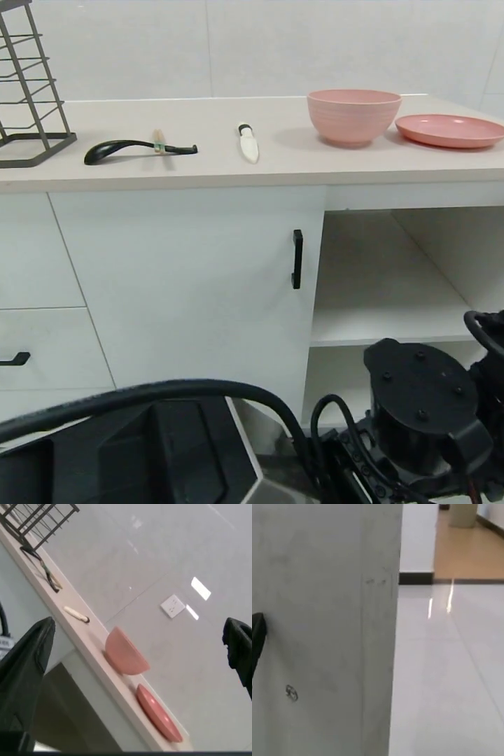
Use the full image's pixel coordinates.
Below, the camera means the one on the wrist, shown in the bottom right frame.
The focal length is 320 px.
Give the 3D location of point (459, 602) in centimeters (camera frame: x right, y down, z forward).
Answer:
(44.5, -15.0, 175.9)

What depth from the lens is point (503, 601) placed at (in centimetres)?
182.1

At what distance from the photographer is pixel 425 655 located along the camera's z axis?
1.27m

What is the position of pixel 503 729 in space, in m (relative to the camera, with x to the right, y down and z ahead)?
(0.380, 0.303, 0.955)

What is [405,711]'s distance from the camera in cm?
99.5

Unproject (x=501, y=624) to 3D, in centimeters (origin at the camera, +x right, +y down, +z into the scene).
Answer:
(61.4, -2.5, 159.2)

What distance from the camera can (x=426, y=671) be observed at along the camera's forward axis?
3.872ft

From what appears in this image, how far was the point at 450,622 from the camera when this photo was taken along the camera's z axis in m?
1.54

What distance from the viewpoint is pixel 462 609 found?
168.6 centimetres

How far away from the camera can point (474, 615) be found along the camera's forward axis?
1.62 metres

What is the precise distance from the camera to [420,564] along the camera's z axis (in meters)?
1.74

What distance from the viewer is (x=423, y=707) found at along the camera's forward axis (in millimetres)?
1015
